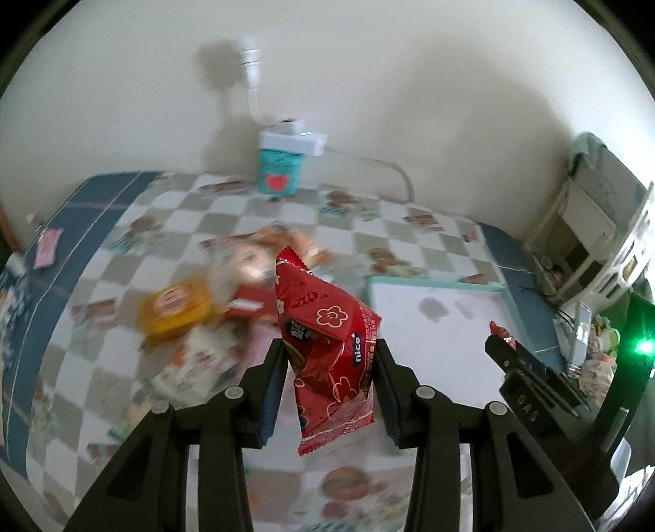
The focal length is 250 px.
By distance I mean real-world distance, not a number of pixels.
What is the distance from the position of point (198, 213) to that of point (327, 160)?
0.28 m

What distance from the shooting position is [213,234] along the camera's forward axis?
0.37m

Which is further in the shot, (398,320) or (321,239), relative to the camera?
(321,239)

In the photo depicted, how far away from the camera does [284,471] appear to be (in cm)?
19.4

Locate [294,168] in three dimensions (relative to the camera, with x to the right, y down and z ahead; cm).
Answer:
(-5.9, -20.6, 42.5)

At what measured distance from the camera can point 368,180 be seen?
1.725 ft

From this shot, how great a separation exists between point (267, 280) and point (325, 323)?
0.22 meters

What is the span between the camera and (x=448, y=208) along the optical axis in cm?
57.6

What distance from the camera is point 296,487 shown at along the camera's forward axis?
18.5 cm

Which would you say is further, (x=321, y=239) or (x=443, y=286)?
(x=321, y=239)

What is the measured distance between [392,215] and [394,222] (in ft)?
0.07

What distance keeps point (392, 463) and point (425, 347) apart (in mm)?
161

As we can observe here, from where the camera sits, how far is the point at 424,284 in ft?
1.18

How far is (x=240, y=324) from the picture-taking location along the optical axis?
0.950 feet

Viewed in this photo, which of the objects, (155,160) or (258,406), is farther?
(155,160)

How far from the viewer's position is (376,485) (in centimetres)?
19.7

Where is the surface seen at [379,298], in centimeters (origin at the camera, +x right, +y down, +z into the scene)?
(7.4, 2.4, 34.8)

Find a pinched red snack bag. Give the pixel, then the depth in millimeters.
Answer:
(327, 348), 96 millimeters
